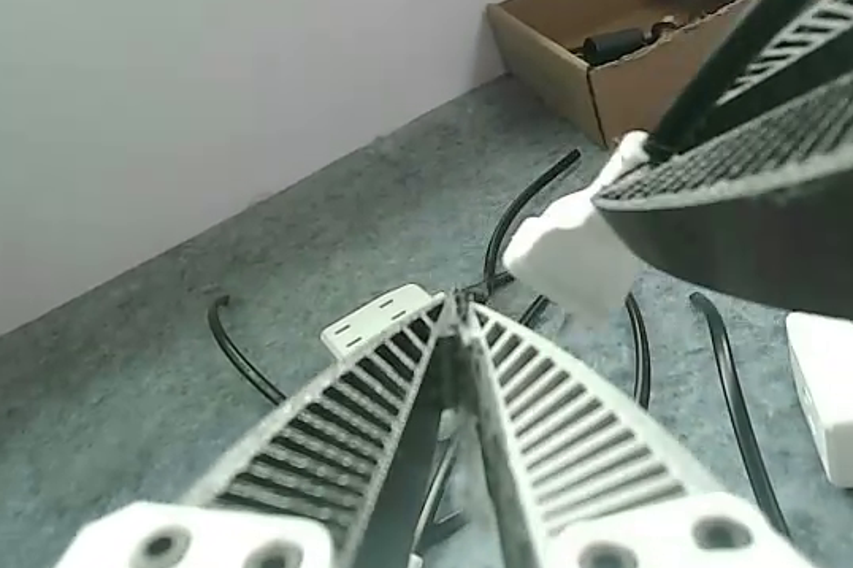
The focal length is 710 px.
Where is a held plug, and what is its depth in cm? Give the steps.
Pixel: (573, 248)
Edges: (570, 193), (638, 273)
Span in pixels = sqrt((638 - 570)^2 + (273 - 193)^2) = 105 px
Real span: about 2.0 cm
Distance from the camera = focal length * real span / span in pixels = 710 * 2.0 / 105 = 13.5 cm
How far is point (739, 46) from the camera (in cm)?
10.2
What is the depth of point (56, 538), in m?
0.29
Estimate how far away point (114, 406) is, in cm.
34.8
